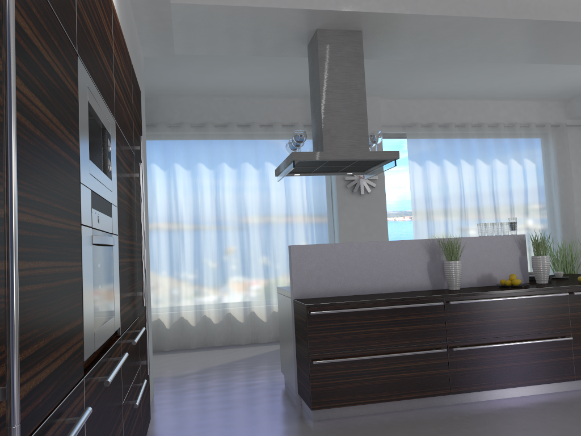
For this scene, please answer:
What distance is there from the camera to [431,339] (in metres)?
3.86

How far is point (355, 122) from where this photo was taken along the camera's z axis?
4.45 metres

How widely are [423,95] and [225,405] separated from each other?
5451mm

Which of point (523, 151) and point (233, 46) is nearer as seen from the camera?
point (233, 46)

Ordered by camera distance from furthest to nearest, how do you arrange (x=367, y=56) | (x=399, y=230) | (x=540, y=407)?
(x=399, y=230) → (x=367, y=56) → (x=540, y=407)

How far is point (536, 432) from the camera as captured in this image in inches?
129

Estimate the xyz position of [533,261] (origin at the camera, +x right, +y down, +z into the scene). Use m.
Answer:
(2.17, 0.39, 4.50)

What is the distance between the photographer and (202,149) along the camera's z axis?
7070mm

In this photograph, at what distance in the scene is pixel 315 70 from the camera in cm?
456

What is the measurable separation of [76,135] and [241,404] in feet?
10.6

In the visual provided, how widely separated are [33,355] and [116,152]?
4.82 feet

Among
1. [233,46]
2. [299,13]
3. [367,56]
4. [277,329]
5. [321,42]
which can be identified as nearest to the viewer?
[299,13]

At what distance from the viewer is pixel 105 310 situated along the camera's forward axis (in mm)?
1918

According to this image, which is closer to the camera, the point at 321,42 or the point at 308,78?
the point at 321,42

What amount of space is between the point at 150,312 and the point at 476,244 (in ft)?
9.90

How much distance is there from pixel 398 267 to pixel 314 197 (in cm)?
314

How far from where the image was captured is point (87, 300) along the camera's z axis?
160cm

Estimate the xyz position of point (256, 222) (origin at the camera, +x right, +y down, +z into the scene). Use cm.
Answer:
(-48, 7, 709)

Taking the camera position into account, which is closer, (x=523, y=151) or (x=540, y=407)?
(x=540, y=407)

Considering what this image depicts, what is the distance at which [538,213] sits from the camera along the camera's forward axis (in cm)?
797

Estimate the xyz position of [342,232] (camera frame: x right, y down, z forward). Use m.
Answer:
(0.75, 0.21, 7.27)

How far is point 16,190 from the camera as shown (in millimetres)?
833

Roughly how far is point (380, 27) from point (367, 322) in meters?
2.59
